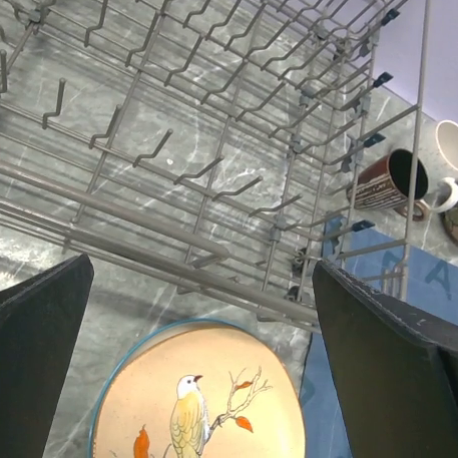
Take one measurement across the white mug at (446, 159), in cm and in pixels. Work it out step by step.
Real span: about 12.7 cm
Endpoints: (444, 211), (448, 121)
Span in pixels = sqrt((448 - 444)^2 + (211 - 121)^2) = 90 px
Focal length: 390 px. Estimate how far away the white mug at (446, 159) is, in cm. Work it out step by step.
Distance = focal length * real span / span in pixels = 390 * 12.7 / 90 = 55.0 cm
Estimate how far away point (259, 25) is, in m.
0.553
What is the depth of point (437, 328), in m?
0.083
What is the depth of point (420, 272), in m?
0.549
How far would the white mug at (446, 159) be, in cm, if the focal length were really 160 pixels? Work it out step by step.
Distance = focal length * real span / span in pixels = 160 * 12.7 / 90 = 22.6 cm
